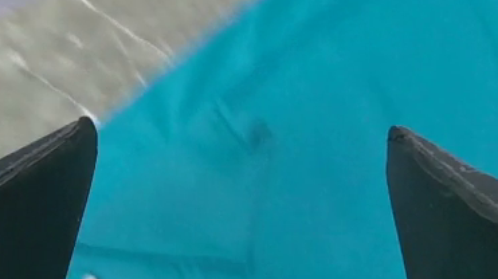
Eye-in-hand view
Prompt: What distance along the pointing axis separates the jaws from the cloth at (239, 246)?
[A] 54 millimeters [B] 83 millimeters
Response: [B]

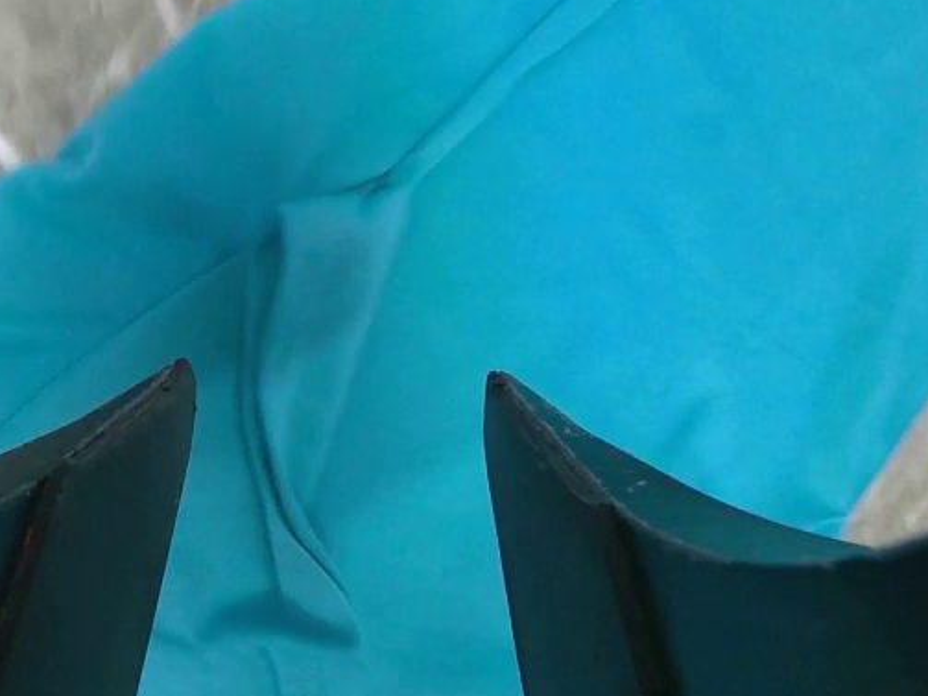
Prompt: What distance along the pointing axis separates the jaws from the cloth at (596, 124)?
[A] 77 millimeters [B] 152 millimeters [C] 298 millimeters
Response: [B]

